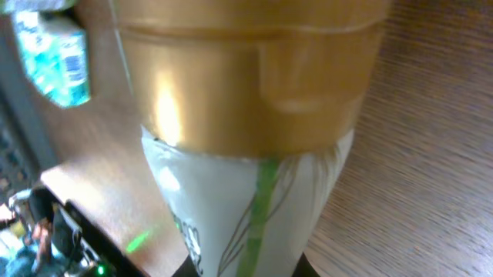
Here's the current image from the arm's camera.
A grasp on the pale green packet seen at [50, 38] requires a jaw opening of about 5.7 cm.
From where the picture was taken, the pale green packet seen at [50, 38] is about 18.1 cm away.
